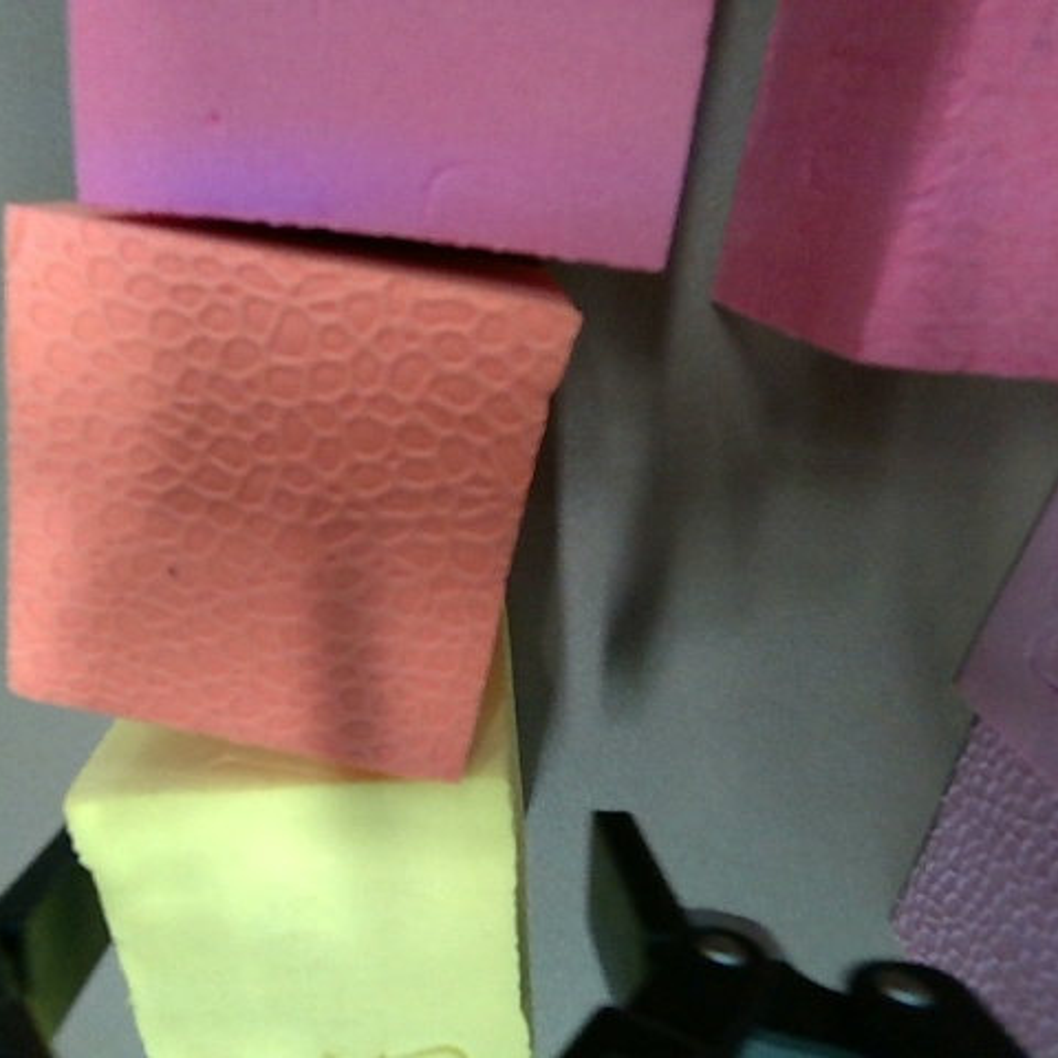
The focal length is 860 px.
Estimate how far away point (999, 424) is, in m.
0.144
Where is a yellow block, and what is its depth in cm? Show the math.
Location: (305, 909)
Edges: (82, 861), (518, 845)
Span in pixels = sqrt((518 - 82)^2 + (861 - 845)^2) = 436 px
True span ≈ 6.1 cm
Distance = focal length * true span / span in pixels = 860 * 6.1 / 436 = 12.0 cm
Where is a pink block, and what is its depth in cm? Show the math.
Location: (521, 126)
Edges: (76, 134), (691, 134)
Span in pixels = 691 - 76 = 615 px
True span ≈ 5.9 cm
Distance = focal length * true span / span in pixels = 860 * 5.9 / 615 = 8.3 cm
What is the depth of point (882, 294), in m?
0.084
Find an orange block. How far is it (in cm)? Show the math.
Location: (276, 430)
Edges: (10, 452), (516, 526)
Span in pixels = sqrt((516 - 10)^2 + (526 - 452)^2) = 511 px
True span ≈ 5.7 cm
Distance = focal length * true span / span in pixels = 860 * 5.7 / 511 = 9.6 cm
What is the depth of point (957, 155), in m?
0.078
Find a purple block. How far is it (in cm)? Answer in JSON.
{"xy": [1006, 904], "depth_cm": 15.3}
